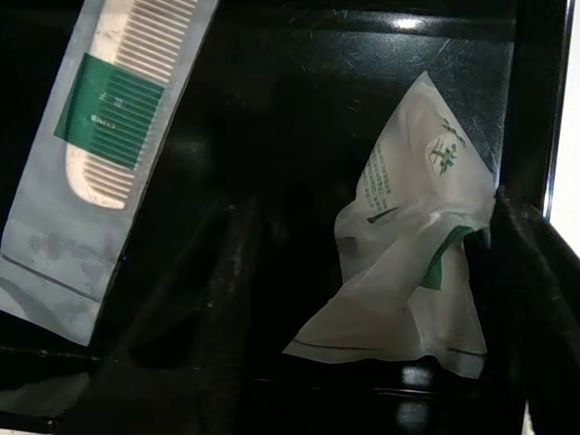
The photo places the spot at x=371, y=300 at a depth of 6.0 inches.
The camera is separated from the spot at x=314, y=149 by 6.9 inches.
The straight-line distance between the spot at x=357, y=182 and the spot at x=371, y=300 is 1.6 inches.
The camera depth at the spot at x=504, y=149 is 6.4 inches.
